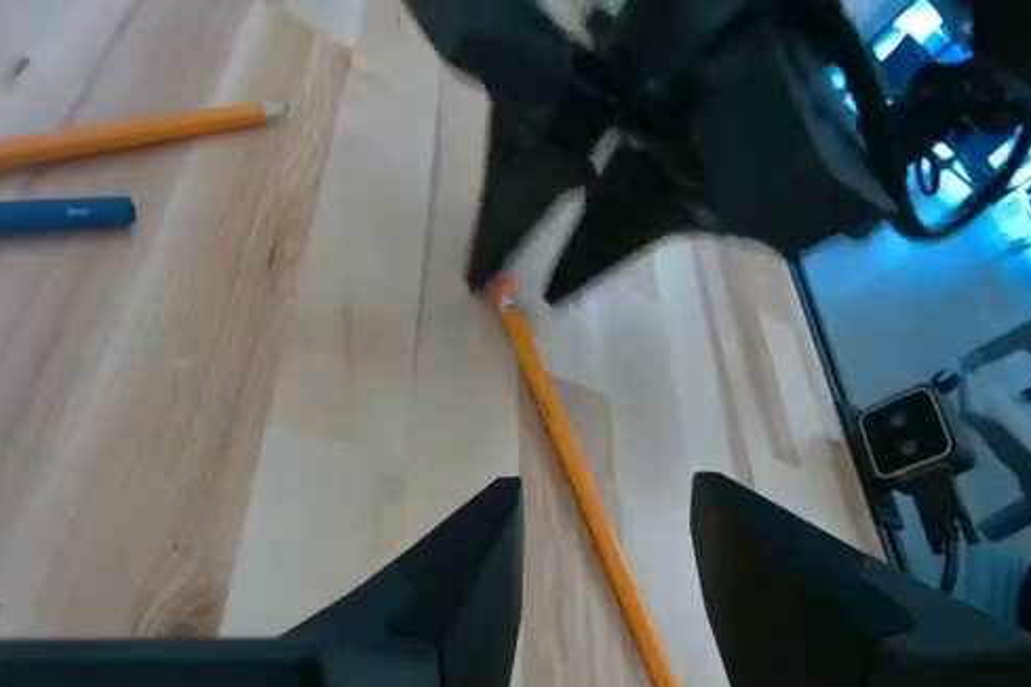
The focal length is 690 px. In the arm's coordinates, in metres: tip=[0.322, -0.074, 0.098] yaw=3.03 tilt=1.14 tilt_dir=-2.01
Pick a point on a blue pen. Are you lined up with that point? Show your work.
Blue pen: pixel (9, 218)
Spot straight below the gripper: (351, 671)
Offset right in the picture: about -0.116 m
Offset up in the picture: about 0.093 m
Picture right, in the arm's axes = (cos(yaw), sin(yaw)) = (cos(3.03), sin(3.03)) = (-0.994, 0.111)
Picture up, in the arm's axes = (-sin(yaw), cos(yaw)) = (-0.111, -0.994)
Move = offset right * picture right + offset up * picture up = -0.116 * (-0.994, 0.111) + 0.093 * (-0.111, -0.994) = (0.105, -0.105) m
Goal = tip + move = (0.322, -0.074) + (0.105, -0.105) = (0.427, -0.179) m
Distance to move = sqrt(0.105^2 + (-0.105)^2) = 0.148 m
Lined up (within 0.02 m)? 0.148 >= 0.02, so no
